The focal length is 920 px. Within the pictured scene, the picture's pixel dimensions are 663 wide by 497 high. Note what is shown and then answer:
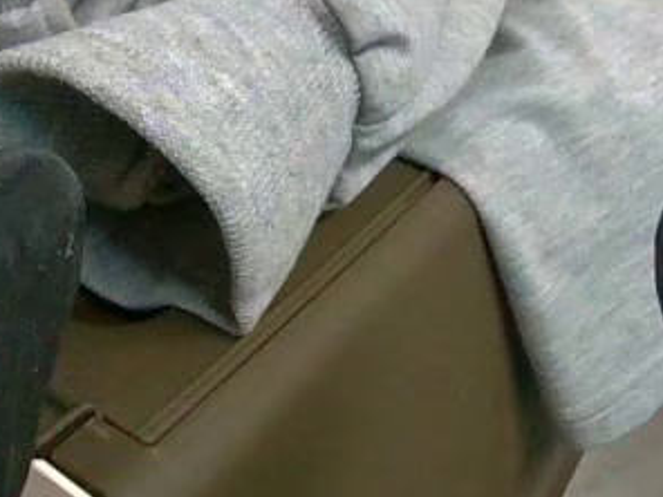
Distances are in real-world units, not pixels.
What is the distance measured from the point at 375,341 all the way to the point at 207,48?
3.55 inches

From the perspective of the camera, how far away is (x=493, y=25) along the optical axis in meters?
0.256

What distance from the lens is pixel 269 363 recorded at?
0.202 meters

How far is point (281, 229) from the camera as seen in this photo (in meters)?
0.181

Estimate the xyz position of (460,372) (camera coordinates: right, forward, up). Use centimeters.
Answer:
(3.7, 26.8, -3.6)

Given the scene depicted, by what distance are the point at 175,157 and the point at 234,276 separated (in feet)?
0.107

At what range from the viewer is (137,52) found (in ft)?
0.532

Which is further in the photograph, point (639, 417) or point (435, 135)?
point (639, 417)

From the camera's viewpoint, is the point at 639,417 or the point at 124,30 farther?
the point at 639,417

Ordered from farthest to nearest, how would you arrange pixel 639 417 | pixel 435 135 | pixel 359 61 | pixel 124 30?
pixel 639 417 → pixel 435 135 → pixel 359 61 → pixel 124 30

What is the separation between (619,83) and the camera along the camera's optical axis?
11.69 inches

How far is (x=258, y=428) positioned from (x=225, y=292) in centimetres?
2.9

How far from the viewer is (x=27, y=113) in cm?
17.1

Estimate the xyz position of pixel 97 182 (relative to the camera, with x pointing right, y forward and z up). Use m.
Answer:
(-0.047, 0.180, 0.013)

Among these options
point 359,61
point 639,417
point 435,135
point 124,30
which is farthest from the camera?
point 639,417

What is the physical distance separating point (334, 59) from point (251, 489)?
9.2 centimetres

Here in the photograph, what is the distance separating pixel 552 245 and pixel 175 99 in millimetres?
153

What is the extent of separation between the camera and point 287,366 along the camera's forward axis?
20.4 centimetres

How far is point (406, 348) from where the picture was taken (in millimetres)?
240

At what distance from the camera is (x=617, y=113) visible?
29.3 centimetres

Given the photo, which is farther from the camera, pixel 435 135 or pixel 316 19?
pixel 435 135

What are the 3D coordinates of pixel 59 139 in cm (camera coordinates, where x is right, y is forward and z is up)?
(-5.3, 17.4, 2.1)

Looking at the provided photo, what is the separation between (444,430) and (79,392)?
0.118 m
